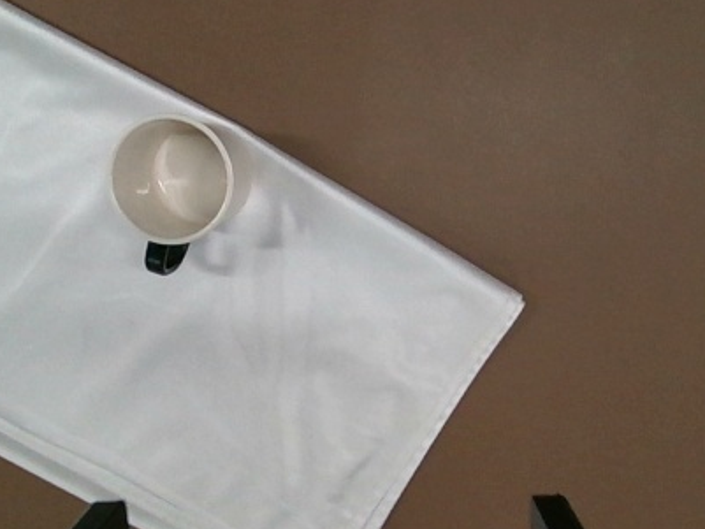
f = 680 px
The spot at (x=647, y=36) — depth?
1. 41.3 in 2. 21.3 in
2
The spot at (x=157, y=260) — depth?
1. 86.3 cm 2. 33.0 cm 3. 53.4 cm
3
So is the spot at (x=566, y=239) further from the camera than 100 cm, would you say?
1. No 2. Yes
1
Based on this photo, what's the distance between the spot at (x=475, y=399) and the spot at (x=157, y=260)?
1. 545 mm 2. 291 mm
2
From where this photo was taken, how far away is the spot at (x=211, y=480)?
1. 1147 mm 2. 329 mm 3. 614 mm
3
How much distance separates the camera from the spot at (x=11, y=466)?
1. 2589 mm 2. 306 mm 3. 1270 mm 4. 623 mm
4
